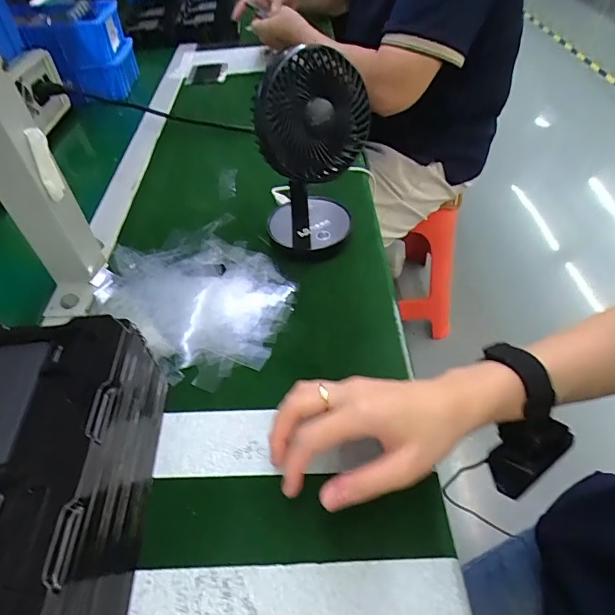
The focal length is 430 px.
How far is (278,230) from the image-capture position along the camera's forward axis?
453mm

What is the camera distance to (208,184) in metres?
0.565

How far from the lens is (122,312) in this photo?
1.408 feet

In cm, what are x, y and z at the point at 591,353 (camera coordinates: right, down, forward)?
(22.0, 3.6, 33.5)

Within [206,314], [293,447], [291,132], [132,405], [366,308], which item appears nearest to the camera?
[293,447]

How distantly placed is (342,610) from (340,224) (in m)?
0.336

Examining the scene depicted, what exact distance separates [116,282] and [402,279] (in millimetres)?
1547

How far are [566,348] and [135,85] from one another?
33.66 inches

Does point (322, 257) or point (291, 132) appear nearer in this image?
point (291, 132)

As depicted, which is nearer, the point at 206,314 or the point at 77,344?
the point at 77,344

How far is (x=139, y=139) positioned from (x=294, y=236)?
36.7 centimetres

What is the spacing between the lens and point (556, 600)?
0.382 m

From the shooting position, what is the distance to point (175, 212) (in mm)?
554

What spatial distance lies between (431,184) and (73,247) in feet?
2.678

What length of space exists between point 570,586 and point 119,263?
20.55 inches

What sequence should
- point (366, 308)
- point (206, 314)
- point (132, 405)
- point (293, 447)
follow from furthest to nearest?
point (366, 308) > point (206, 314) > point (132, 405) > point (293, 447)

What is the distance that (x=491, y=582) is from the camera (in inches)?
16.92

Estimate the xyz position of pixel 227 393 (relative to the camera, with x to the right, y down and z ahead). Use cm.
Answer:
(-6.5, 7.1, 35.6)

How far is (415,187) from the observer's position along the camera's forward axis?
1.001m

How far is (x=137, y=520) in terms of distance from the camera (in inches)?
11.50

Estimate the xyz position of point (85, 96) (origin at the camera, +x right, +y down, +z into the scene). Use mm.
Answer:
(-389, -371, 761)

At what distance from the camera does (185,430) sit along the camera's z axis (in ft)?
1.107
